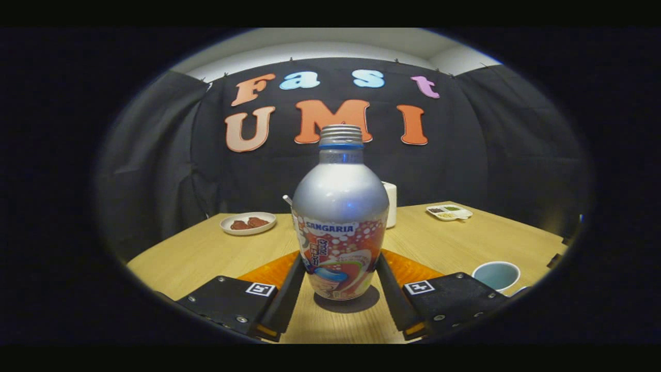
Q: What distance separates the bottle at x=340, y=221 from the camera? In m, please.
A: approximately 0.091 meters
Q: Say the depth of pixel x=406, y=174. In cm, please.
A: approximately 69.1 centimeters
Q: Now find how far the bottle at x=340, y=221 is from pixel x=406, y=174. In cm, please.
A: approximately 68.7 centimeters
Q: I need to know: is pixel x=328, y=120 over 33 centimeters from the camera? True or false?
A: true
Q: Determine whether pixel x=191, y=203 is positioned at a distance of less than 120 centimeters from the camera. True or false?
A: true
